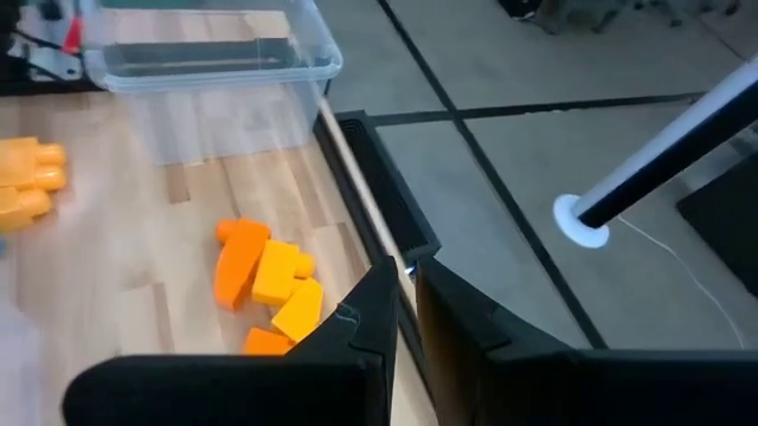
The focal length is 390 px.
the orange block located at (249, 236) length: 0.10 metres.
required jaw opening for the orange block located at (249, 236): 0.04 metres.
